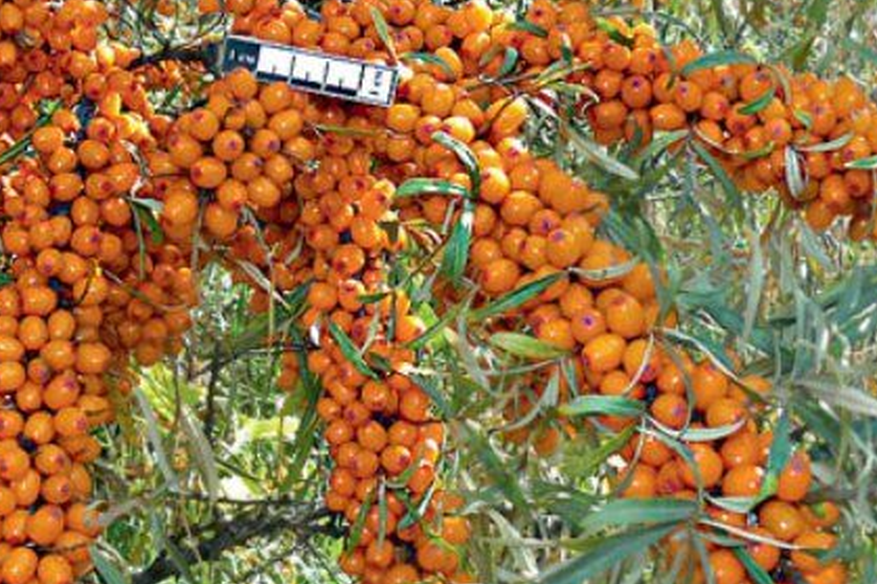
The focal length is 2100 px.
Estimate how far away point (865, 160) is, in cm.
64.5
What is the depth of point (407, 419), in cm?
67.5
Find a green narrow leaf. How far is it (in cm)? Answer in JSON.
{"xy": [578, 572], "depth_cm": 59.2}
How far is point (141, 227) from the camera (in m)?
0.69
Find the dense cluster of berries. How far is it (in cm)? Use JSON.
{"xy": [503, 271], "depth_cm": 64.0}
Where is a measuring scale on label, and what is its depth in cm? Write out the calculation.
Position in the image: (312, 70)
Endpoints: (222, 51), (396, 88)
Size in pixels = √((396 − 222)² + (88 − 51)²) = 178 px
True size ≈ 5.6 cm
Distance from the camera = focal length × true size / size in pixels = 2100 × 5.6 / 178 = 66.1 cm
